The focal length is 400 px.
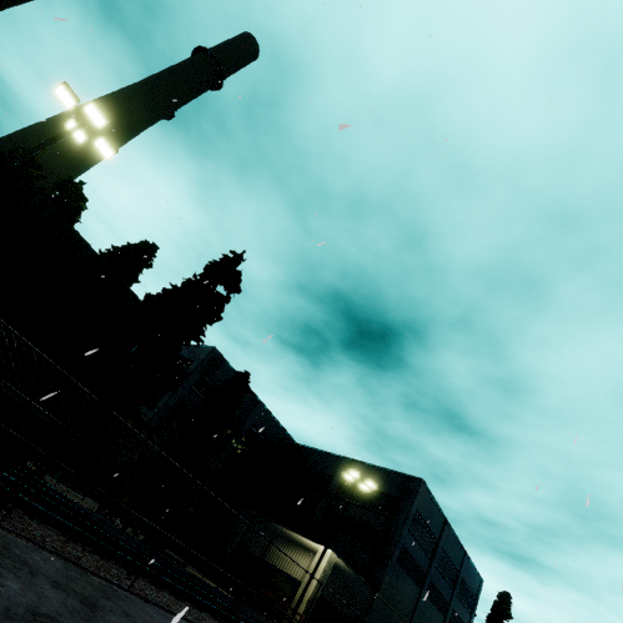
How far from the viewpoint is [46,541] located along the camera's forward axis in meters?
6.48

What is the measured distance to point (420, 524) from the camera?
34689 mm

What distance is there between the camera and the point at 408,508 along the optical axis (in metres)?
32.9

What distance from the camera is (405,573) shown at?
3243 centimetres

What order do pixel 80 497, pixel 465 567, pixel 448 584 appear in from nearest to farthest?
pixel 80 497 → pixel 448 584 → pixel 465 567

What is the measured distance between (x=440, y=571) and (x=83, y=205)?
46408mm

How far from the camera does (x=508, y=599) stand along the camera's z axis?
5725 cm

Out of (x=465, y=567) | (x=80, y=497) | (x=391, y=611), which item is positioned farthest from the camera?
(x=465, y=567)

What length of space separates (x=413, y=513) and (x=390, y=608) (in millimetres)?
7607

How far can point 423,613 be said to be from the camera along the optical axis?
3494cm

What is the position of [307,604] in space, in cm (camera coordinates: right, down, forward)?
(-14, 1830, 2334)

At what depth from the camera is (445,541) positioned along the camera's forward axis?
38.3 metres

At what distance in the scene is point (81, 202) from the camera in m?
32.7

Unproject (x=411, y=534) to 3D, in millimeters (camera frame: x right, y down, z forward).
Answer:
(8945, 19901, 33243)

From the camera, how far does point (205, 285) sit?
21297 mm

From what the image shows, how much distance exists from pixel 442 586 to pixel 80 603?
147ft

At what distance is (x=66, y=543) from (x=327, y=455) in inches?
1478

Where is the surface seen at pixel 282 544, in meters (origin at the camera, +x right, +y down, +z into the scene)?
(-1.93, 16.85, 27.38)

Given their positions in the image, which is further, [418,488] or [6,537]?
[418,488]

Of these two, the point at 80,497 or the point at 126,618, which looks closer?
the point at 126,618

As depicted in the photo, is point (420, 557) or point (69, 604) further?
point (420, 557)

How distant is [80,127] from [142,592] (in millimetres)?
14654

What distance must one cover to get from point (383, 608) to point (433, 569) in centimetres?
862
